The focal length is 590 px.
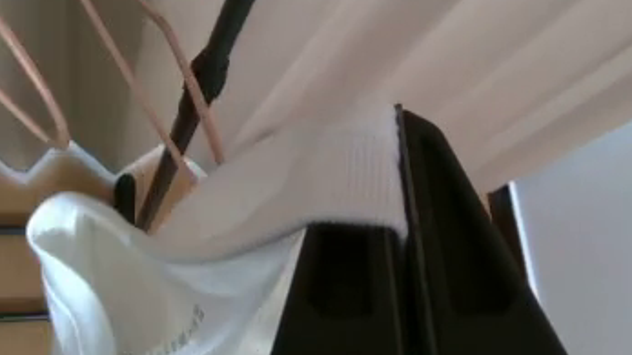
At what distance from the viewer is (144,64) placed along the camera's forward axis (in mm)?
872

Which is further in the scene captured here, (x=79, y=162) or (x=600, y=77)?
(x=79, y=162)

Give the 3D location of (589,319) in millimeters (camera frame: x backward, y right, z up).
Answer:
(-1316, 620, -322)

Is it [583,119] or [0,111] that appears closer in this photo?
[0,111]

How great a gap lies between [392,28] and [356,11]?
0.073 metres

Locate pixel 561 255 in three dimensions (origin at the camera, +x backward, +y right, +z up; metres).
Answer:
(-1.397, 0.592, -0.188)

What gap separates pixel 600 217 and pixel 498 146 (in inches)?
10.75

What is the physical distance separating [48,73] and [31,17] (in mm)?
185

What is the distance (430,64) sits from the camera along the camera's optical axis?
3.039 feet

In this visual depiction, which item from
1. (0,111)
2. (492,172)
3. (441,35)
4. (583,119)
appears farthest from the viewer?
(492,172)

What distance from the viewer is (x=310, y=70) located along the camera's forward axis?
0.953 m

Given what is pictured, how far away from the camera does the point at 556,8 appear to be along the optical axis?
0.812 metres

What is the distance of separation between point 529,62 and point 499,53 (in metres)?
0.076

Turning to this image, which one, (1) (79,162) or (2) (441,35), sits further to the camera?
(1) (79,162)

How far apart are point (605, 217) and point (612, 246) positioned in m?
0.066

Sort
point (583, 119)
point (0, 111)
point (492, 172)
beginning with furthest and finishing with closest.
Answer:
point (492, 172), point (583, 119), point (0, 111)

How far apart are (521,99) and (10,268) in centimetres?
103.3

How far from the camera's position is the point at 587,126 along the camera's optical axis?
4.088 ft

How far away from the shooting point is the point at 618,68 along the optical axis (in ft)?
3.341

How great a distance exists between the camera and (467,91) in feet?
3.468

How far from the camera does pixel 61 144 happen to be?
1195 millimetres

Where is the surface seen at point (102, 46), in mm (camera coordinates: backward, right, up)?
(-856, -304, 189)

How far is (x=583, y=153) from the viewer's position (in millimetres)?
1336
